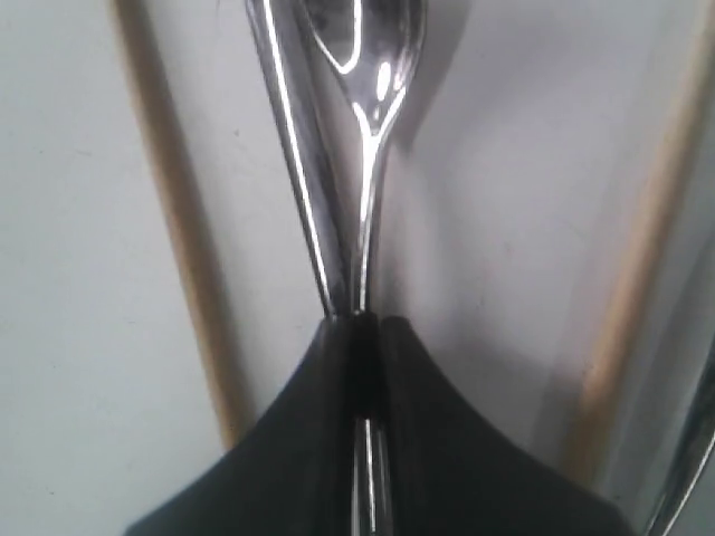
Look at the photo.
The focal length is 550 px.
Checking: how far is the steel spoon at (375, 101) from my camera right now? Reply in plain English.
The camera is separated from the steel spoon at (375, 101) by 12.0 cm.
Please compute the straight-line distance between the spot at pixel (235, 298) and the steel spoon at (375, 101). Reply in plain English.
As the crow flies, the spot at pixel (235, 298) to the steel spoon at (375, 101) is 5.7 cm.
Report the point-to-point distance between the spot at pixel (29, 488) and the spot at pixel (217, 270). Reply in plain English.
The distance separating the spot at pixel (29, 488) and the spot at pixel (217, 270) is roughly 8.1 cm.
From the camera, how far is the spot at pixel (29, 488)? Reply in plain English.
Along the camera's viewing axis, the spot at pixel (29, 488) is 14.8 cm out.
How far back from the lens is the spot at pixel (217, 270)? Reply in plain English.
From the viewpoint of this photo, the spot at pixel (217, 270) is 13.4 cm away.
